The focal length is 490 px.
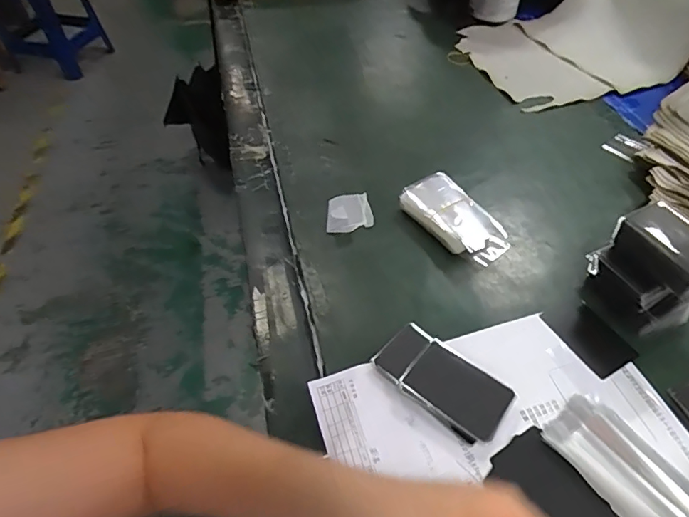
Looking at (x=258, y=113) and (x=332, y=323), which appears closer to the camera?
(x=332, y=323)

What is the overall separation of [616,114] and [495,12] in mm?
351

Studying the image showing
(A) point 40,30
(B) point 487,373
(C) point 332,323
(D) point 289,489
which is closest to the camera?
(D) point 289,489

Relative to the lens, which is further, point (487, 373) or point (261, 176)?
point (261, 176)

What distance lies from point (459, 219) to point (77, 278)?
1.390 m

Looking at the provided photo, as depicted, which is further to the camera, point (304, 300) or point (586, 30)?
point (586, 30)

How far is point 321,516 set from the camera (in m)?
0.295

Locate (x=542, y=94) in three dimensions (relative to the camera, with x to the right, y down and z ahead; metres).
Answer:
(0.320, -0.264, 0.763)

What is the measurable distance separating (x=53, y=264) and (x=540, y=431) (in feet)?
5.389

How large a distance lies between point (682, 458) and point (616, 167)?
39.7 centimetres

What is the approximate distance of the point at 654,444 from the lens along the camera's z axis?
0.392 meters

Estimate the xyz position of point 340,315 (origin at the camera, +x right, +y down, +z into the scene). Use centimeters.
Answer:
(-0.3, 5.9, 49.8)

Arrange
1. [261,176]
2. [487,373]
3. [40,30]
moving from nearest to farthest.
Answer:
[487,373] → [261,176] → [40,30]

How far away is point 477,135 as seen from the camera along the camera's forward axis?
69.5 cm

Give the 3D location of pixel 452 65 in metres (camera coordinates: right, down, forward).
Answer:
(0.188, -0.334, 0.832)

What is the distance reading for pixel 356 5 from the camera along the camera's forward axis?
106.2 cm

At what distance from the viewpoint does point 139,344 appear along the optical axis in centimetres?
138.4

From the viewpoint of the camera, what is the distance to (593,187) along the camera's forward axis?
612 millimetres

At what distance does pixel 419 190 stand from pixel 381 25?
1.893ft

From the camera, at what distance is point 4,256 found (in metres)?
1.632

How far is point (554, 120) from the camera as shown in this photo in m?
0.722

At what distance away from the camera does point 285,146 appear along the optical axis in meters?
0.682

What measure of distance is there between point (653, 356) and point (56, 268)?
5.502 feet
